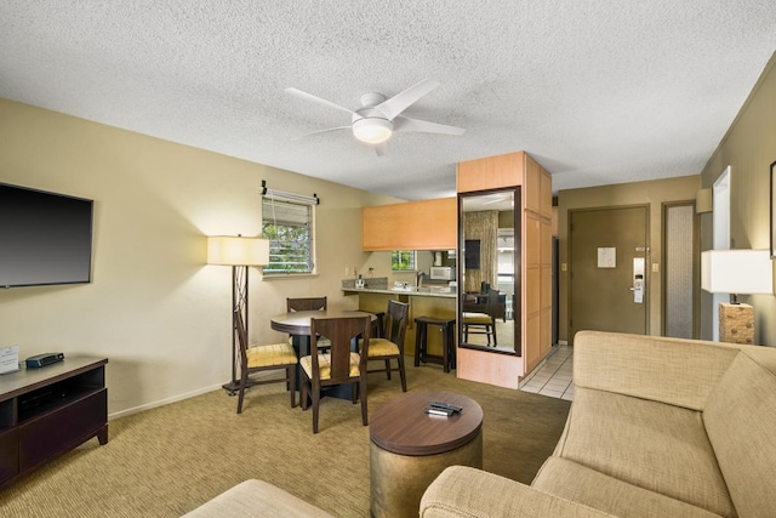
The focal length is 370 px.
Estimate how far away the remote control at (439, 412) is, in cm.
201.2
